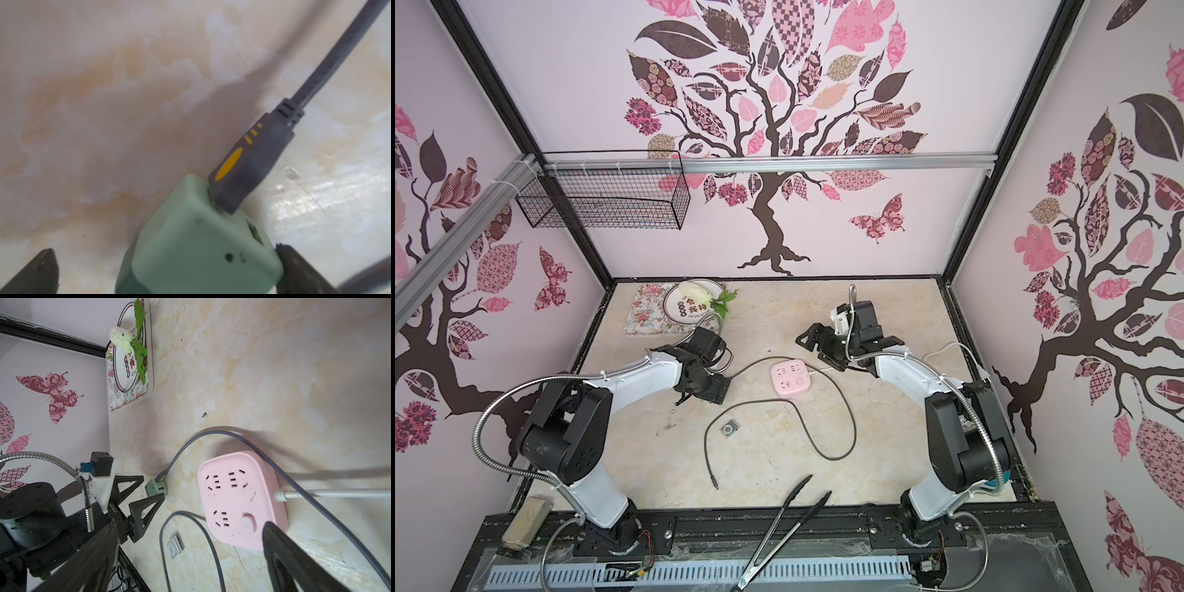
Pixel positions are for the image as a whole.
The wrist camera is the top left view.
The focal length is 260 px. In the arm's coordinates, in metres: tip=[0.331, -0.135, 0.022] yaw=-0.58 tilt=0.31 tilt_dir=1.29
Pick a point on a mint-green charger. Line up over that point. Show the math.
Mint-green charger: at (201, 265)
Spot straight below the gripper: (162, 265)
Gap right in the picture ≈ 0.013 m
Gap up in the picture ≈ 0.013 m
Picture right, in the arm's axes = (cos(yaw), sin(yaw)) = (cos(-0.58), sin(-0.58)) = (0.836, -0.548)
Picture up, in the arm's axes = (-sin(yaw), cos(yaw)) = (0.548, 0.836)
Move = gap right × picture right + gap up × picture up = 0.013 × (0.836, -0.548) + 0.013 × (0.548, 0.836) = (0.018, 0.004) m
Target = tip + move = (0.331, -0.135) + (0.018, 0.004) = (0.349, -0.131) m
Length of the move = √(0.018² + 0.004²) = 0.018 m
Lined up before moving (within 0.02 m)? 0.018 < 0.02, so yes
